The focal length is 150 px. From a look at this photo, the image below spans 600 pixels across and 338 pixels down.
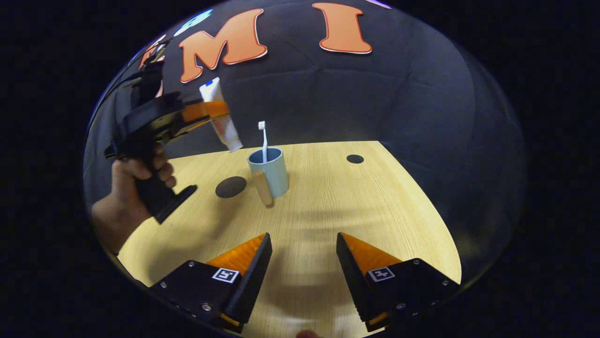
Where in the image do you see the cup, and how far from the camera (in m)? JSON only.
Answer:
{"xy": [269, 171], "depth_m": 0.290}

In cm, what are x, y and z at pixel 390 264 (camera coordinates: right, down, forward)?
(6.6, 7.7, 7.7)

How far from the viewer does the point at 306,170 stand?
1.359 ft

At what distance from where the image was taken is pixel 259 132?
532 millimetres

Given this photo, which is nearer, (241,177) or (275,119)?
(241,177)

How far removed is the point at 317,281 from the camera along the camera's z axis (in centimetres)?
16.8

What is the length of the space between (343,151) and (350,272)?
0.443m

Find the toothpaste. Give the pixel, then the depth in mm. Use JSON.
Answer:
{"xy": [226, 130], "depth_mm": 232}

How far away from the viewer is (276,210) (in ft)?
0.994

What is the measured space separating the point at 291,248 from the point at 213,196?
0.265 metres

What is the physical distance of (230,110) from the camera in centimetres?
45.8

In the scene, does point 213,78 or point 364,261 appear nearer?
point 364,261

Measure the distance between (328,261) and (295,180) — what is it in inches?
9.30

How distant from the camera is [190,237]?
0.787 ft

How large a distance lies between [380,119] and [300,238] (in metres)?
0.502

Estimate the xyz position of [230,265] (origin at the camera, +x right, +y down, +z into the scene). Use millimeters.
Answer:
(-53, 80, 85)

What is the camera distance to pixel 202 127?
509mm

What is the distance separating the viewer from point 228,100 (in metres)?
0.429

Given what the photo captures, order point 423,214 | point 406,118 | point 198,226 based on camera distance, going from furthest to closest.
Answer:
point 406,118, point 198,226, point 423,214
